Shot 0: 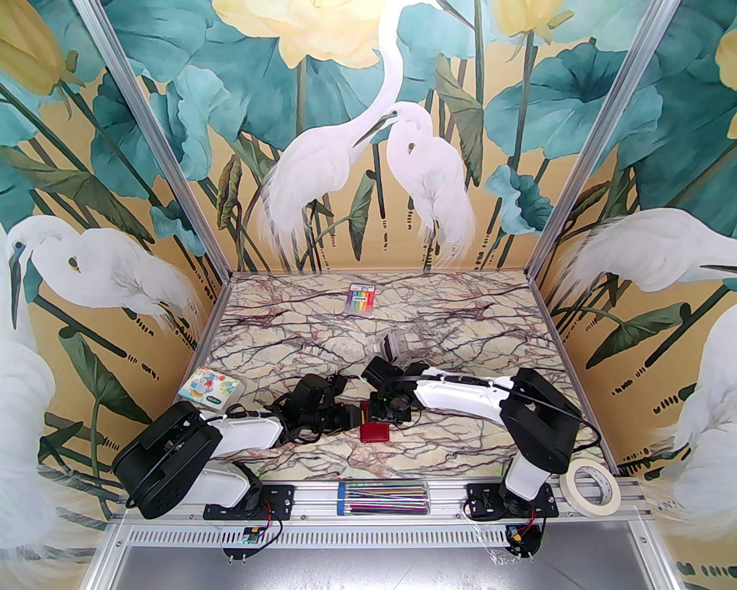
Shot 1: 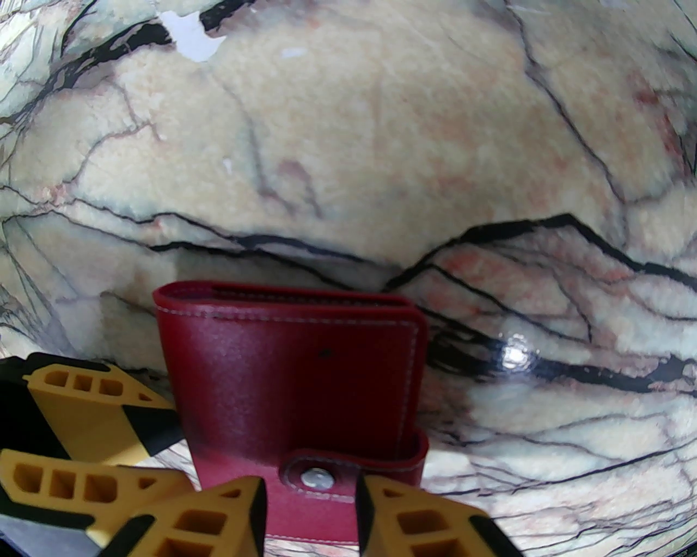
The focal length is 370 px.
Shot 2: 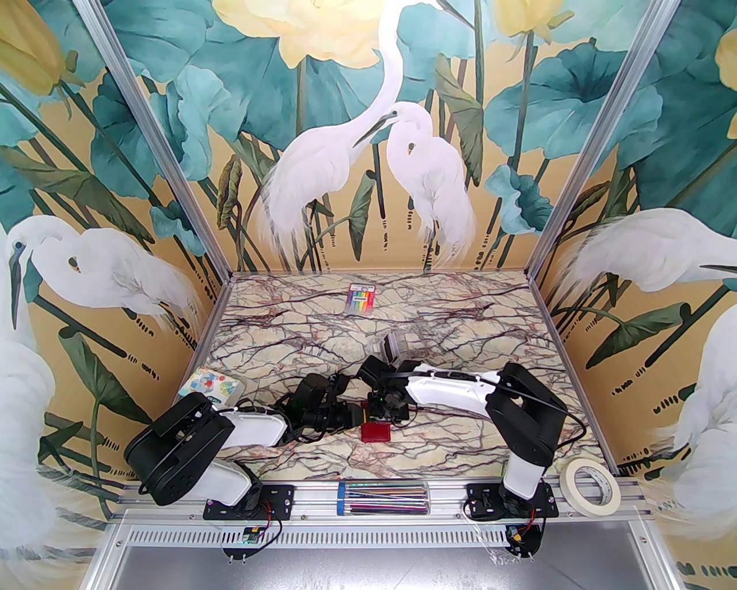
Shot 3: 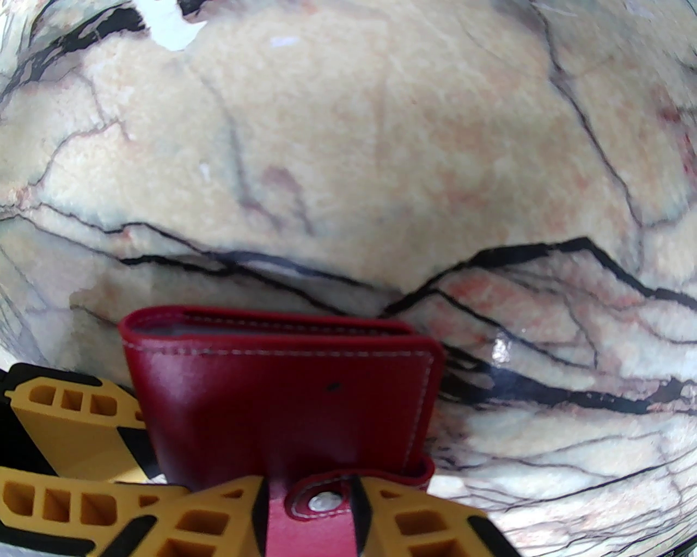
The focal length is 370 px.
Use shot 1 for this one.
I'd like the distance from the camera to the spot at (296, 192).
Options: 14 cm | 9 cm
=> 9 cm
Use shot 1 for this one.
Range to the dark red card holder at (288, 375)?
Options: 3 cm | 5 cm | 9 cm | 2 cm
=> 9 cm
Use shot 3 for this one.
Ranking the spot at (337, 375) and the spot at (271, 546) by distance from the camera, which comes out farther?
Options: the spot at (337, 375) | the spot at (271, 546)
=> the spot at (271, 546)
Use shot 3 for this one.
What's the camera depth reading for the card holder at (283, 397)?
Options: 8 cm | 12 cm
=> 8 cm
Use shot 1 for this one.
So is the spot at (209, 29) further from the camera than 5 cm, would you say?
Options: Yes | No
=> Yes
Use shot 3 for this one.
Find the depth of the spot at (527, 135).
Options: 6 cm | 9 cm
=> 6 cm
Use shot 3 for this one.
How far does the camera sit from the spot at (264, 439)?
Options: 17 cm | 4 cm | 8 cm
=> 8 cm
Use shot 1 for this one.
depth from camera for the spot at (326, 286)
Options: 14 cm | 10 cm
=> 10 cm
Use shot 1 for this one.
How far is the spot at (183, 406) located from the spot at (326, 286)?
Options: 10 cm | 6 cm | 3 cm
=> 6 cm
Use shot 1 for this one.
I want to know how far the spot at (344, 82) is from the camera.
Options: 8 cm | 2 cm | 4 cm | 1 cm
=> 8 cm
